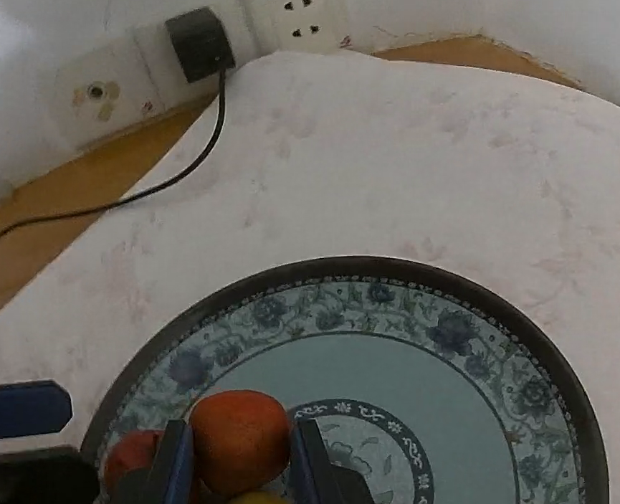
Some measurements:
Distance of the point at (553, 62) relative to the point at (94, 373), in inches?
17 in
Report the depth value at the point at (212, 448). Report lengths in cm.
The depth is 11 cm.
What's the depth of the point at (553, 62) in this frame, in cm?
Close to 33 cm.
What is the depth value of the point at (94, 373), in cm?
18 cm.
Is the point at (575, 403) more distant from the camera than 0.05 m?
yep
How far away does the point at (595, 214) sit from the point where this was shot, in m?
It's about 0.20 m away.
